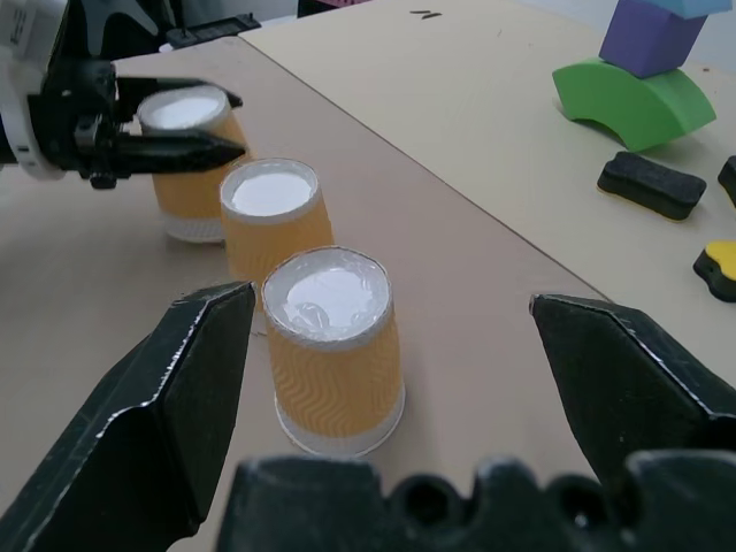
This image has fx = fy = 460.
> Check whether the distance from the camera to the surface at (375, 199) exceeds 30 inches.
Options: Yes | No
No
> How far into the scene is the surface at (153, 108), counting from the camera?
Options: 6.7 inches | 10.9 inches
10.9 inches
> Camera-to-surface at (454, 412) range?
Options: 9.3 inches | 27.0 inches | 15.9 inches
9.3 inches
